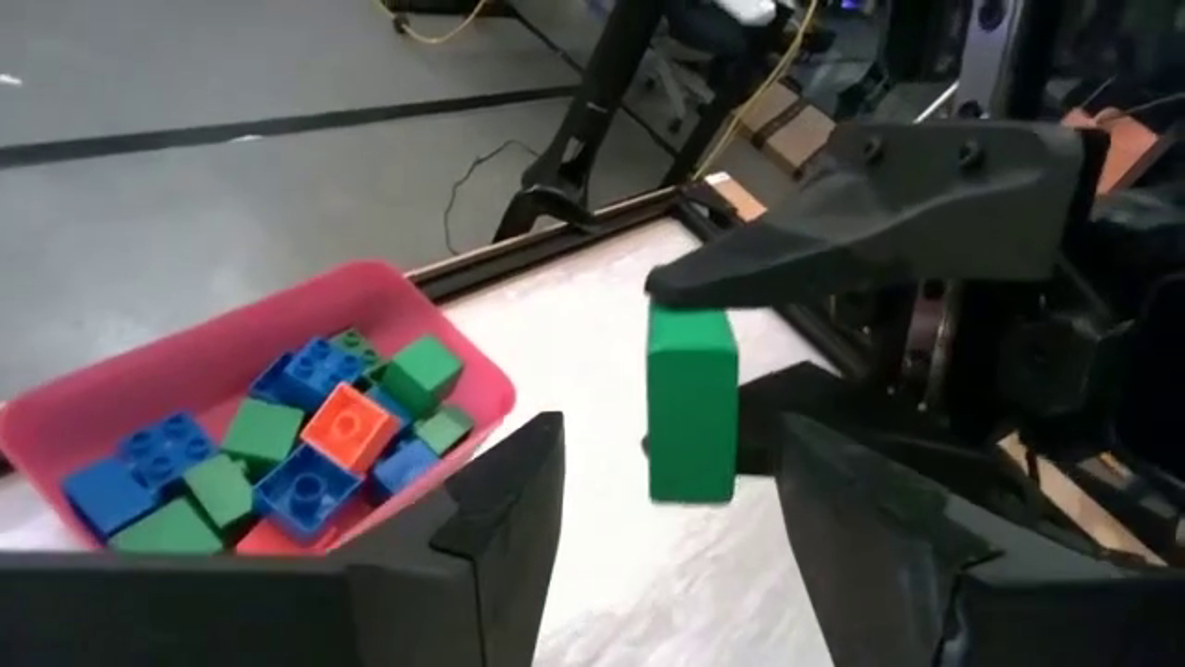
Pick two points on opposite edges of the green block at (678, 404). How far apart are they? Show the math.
Real size ≈ 1.5 cm
Edge pixels: (647, 404), (738, 405)
Size in pixels = √((738 - 647)² + (405 - 404)²) = 91 px
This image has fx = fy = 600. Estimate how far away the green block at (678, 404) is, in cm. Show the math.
Distance = focal length × real size / size in pixels = 600 × 1.5 / 91 = 9.9 cm
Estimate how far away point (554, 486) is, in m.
0.093
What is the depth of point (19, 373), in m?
1.058
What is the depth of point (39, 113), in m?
1.422
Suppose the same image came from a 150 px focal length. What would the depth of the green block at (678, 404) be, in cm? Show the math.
Distance = focal length × real size / size in pixels = 150 × 1.5 / 91 = 2.5 cm
